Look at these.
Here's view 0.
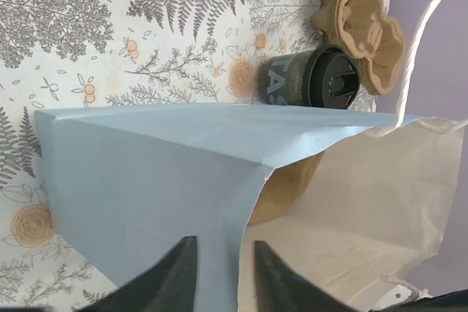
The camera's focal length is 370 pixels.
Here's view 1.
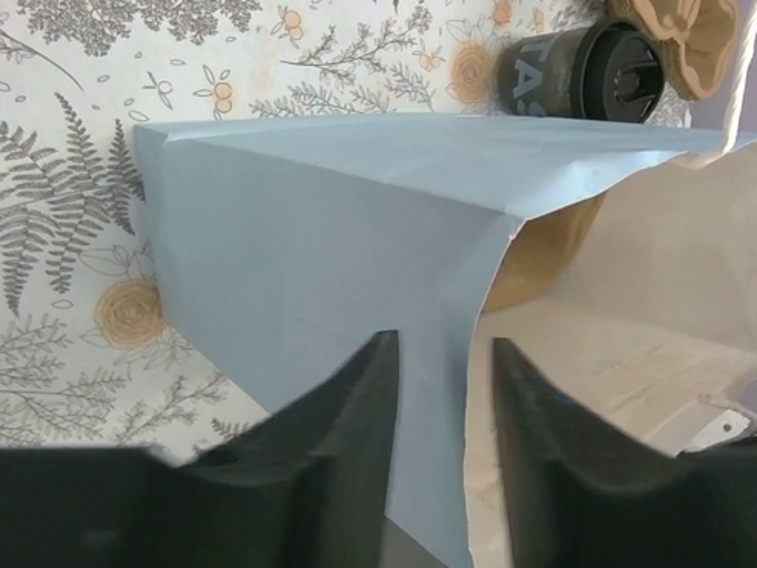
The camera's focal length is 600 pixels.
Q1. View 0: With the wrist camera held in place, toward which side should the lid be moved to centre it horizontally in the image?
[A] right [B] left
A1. B

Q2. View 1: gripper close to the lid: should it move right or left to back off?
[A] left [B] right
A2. A

